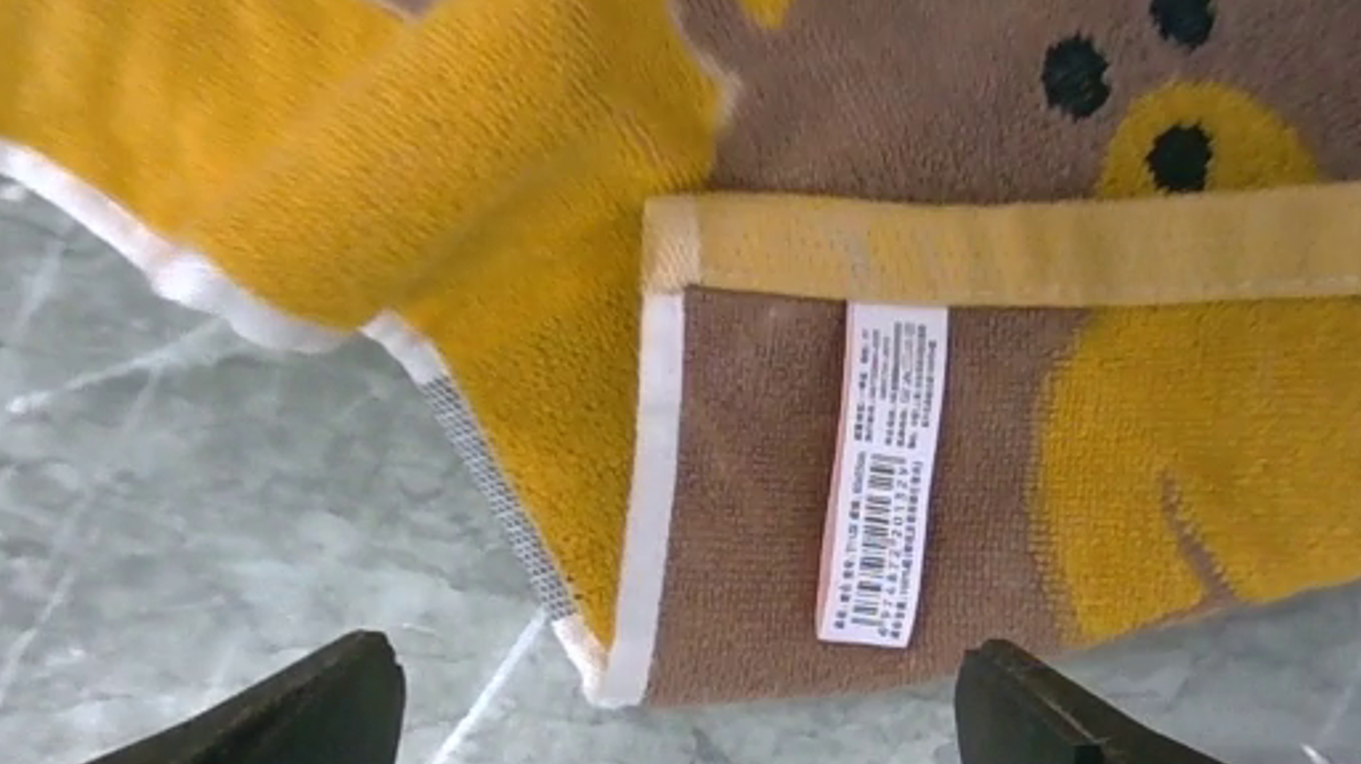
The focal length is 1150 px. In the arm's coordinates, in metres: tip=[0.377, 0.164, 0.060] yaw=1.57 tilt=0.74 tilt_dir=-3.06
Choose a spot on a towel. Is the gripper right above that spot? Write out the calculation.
Towel: pixel (1049, 269)
Where the gripper would land: (701, 613)
Offset right in the image: about 0.052 m
Offset up in the image: about 0.053 m
Image right, in the arm's axes = (cos(yaw), sin(yaw)) = (cos(1.57), sin(1.57)) = (0.001, 1.000)
Image up, in the arm's axes = (-sin(yaw), cos(yaw)) = (-1.000, 0.001)
Move = offset right * image right + offset up * image up = 0.052 * (0.001, 1.000) + 0.053 * (-1.000, 0.001) = (-0.053, 0.052) m
Target = tip + move = (0.377, 0.164) + (-0.053, 0.052) = (0.324, 0.216) m
Distance to move = sqrt((-0.053)^2 + 0.052^2) = 0.074 m
Lined up (within 0.02 m)? 0.074 >= 0.02, so no
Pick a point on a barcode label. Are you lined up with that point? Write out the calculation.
Barcode label: pixel (900, 335)
Where the gripper would land: (701, 613)
Offset right in the image: about 0.030 m
Offset up in the image: about 0.043 m
Image right, in the arm's axes = (cos(yaw), sin(yaw)) = (cos(1.57), sin(1.57)) = (0.001, 1.000)
Image up, in the arm's axes = (-sin(yaw), cos(yaw)) = (-1.000, 0.001)
Move = offset right * image right + offset up * image up = 0.030 * (0.001, 1.000) + 0.043 * (-1.000, 0.001) = (-0.043, 0.030) m
Target = tip + move = (0.377, 0.164) + (-0.043, 0.030) = (0.334, 0.194) m
Distance to move = sqrt((-0.043)^2 + 0.030^2) = 0.052 m
Lined up (within 0.02 m)? 0.052 >= 0.02, so no
